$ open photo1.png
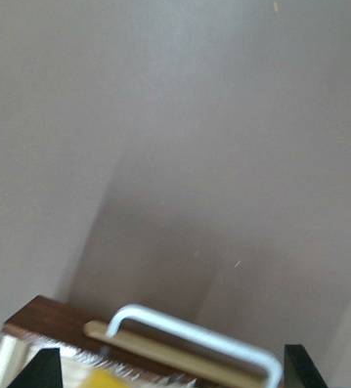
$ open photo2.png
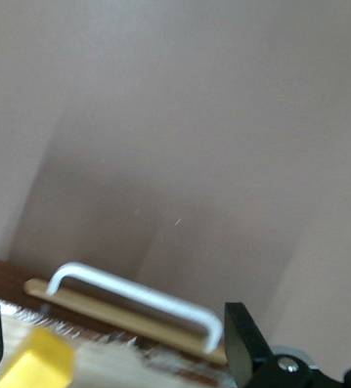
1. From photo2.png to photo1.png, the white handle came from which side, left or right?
Left
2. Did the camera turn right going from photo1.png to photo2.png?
Yes
